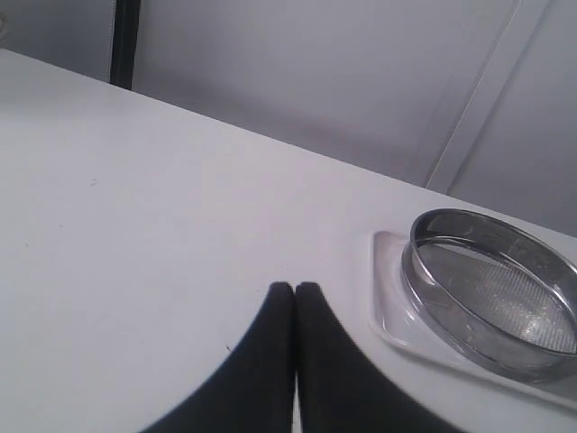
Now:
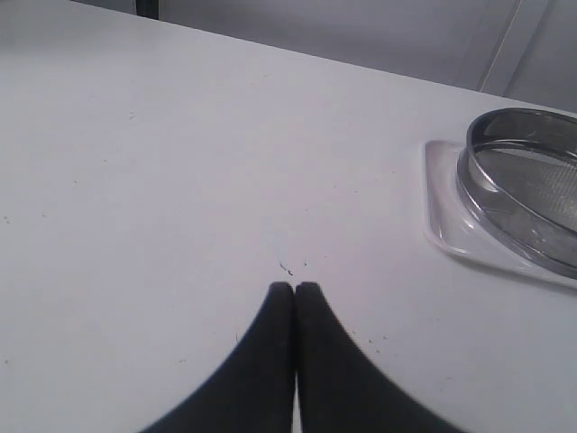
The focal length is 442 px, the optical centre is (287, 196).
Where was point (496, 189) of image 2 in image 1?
[434, 284]
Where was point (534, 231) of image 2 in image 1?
[468, 327]
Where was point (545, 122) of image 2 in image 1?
[481, 223]
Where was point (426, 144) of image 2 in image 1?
[375, 234]
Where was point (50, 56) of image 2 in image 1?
[19, 115]
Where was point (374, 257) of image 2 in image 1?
hidden
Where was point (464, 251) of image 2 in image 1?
[405, 343]
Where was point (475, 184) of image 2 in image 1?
[417, 276]
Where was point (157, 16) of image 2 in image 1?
[130, 85]
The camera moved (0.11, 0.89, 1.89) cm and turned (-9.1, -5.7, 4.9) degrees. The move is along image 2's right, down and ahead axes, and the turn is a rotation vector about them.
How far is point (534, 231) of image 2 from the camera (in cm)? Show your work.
In image 1: (468, 327)
Lens distortion: small
With the camera's turn undone = (468, 327) rotated by (9.1, 5.7, -4.9) degrees = (523, 240)
Parallax in x = 523 − 534 = -11 px
Pixels from centre = 523 − 287 = 236 px
Depth = (focal length × move right − pixels from centre × move ahead) ÷ parallax = (442 × 0.11 − 236 × 1.89) ÷ (-11) = (48.62 − 446.04) ÷ (-11) = -397.42 ÷ (-11) = 36.1 cm
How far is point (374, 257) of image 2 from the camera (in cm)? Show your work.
In image 1: hidden, so can't triangulate
Depth ≈ 36.2 cm
